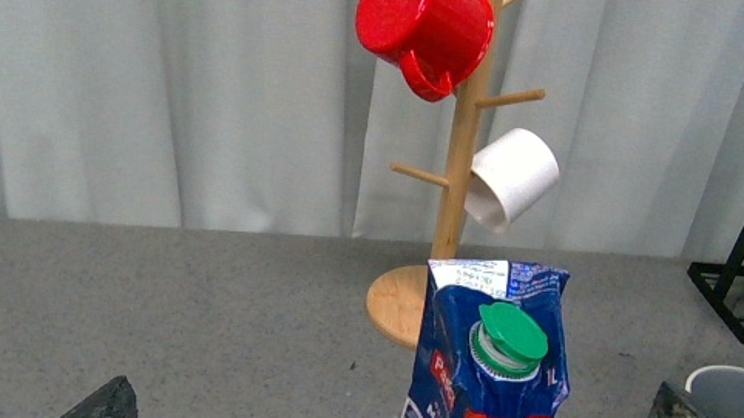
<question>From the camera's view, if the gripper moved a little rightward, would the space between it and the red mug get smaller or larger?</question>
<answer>smaller</answer>
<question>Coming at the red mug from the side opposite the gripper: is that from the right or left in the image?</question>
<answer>right</answer>
